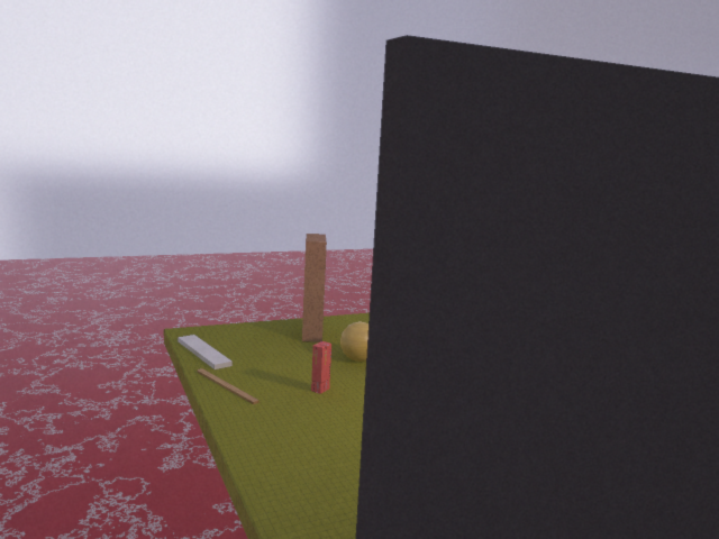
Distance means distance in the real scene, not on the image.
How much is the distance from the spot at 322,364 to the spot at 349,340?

12.2 cm

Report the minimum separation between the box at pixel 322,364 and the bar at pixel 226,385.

8.3 cm

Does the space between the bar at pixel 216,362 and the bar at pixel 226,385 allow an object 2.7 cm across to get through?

Nope

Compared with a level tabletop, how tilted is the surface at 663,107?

90 deg

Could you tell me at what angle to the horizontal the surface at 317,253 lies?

90 deg

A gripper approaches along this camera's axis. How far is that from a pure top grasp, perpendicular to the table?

78 deg

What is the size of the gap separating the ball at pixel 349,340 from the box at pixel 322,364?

9.8 cm

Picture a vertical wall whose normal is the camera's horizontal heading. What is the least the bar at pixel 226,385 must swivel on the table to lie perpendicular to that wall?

46 deg

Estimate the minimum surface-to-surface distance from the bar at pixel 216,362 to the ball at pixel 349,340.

17.7 cm

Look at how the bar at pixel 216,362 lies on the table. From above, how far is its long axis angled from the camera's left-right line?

52 deg

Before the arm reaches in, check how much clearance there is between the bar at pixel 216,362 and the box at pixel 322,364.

15.4 cm

